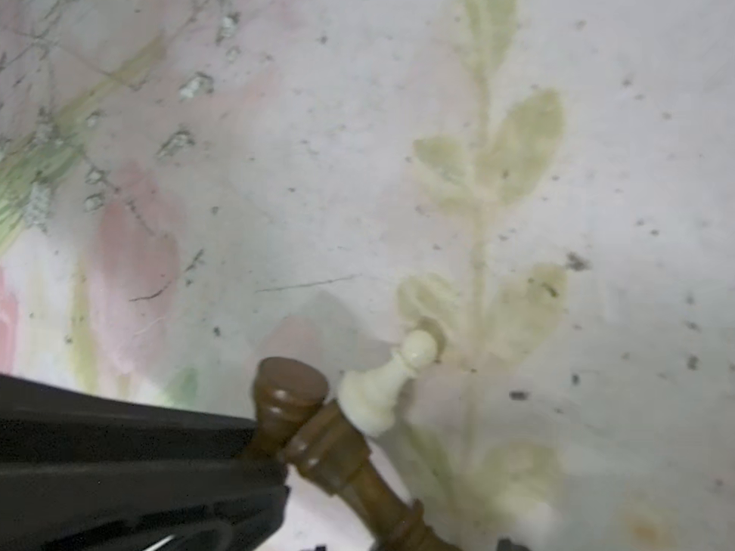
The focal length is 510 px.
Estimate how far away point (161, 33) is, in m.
0.174
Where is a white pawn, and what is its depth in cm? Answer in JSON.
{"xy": [369, 389], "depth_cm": 11.6}
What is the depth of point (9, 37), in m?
0.238
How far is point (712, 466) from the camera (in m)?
0.089
